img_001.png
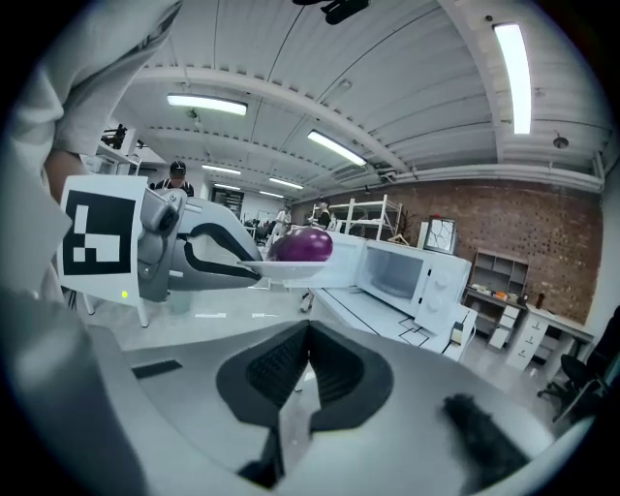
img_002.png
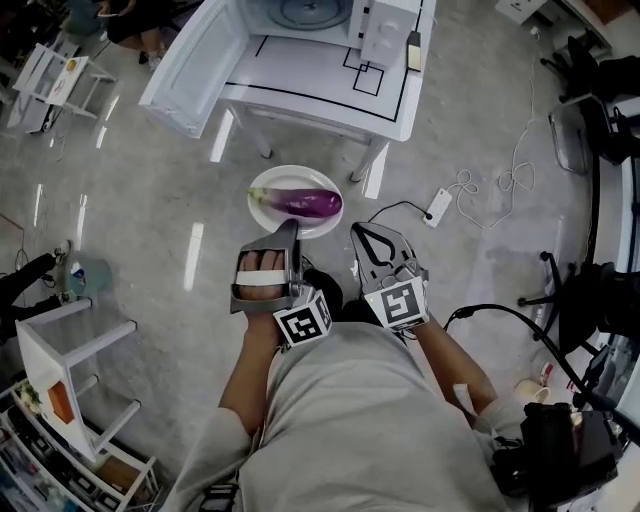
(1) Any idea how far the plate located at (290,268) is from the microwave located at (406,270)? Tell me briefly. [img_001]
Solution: Just about 0.79 m.
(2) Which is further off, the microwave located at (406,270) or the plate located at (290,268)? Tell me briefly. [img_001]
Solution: the microwave
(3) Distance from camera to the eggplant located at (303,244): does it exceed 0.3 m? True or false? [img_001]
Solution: false
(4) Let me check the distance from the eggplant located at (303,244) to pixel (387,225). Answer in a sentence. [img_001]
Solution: It's about 2.97 m.
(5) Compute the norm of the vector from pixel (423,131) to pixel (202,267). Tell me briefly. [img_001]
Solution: ~2.85 m
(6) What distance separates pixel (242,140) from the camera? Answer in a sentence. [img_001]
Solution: I'd estimate 2.67 m.
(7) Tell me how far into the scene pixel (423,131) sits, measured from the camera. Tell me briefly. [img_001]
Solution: 1.49 m from the camera.
